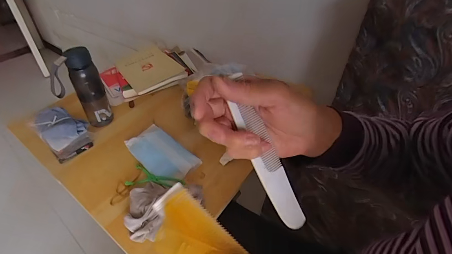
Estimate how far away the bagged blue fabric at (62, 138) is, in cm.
70.4
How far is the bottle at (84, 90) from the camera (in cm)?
70.3
